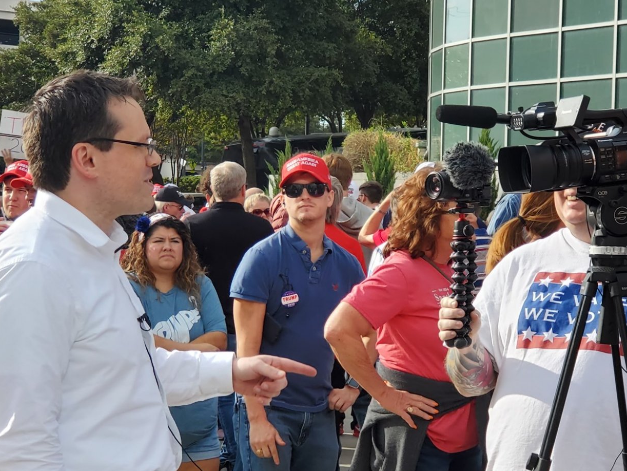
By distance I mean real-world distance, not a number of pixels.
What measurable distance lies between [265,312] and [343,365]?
2.26ft

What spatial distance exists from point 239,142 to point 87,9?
823 cm

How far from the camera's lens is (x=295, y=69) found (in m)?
37.8

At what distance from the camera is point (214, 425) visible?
5.50 meters

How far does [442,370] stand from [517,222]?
2.35 ft

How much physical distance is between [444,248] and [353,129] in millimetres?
41542

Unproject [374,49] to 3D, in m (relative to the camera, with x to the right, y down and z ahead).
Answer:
(2.34, -7.04, 41.01)

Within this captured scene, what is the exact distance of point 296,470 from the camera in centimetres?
480

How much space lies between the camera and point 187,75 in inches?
1442

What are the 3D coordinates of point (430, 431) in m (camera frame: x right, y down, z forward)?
(0.48, 0.80, 4.34)

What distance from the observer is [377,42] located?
41.3 meters

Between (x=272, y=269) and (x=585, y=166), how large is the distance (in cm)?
256

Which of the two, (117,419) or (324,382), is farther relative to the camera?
(324,382)

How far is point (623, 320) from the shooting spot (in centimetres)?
258

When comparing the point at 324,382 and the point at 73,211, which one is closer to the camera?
the point at 73,211

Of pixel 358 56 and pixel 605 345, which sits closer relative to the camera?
pixel 605 345

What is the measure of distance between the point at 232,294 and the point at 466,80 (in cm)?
1911

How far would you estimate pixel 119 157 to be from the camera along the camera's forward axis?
2.70 meters

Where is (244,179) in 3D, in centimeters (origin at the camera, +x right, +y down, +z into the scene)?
(-52, -42, 815)

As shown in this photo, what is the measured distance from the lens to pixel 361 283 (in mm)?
4398

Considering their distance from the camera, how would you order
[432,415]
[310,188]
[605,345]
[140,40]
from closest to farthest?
[605,345], [432,415], [310,188], [140,40]

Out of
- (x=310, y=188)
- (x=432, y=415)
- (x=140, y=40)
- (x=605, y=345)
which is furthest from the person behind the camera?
(x=140, y=40)

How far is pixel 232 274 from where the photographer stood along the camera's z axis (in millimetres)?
7793
